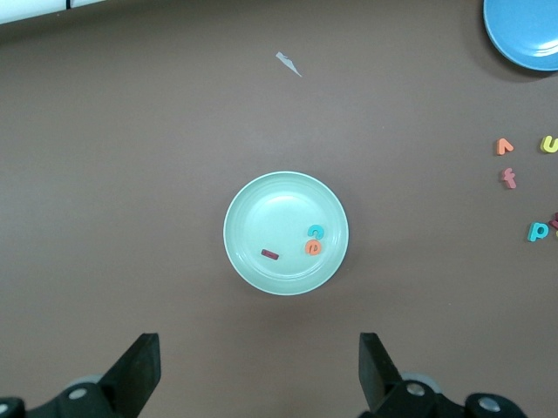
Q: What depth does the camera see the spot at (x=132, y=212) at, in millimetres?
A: 569 mm
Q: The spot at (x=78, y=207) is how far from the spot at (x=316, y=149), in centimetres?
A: 41.6 cm
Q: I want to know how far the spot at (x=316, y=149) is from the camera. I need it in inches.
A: 21.6 in
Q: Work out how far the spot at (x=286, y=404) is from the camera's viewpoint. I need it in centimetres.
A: 57.8 cm
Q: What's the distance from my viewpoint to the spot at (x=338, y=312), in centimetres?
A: 56.3 cm
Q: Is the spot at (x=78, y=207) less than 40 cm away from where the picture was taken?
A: no
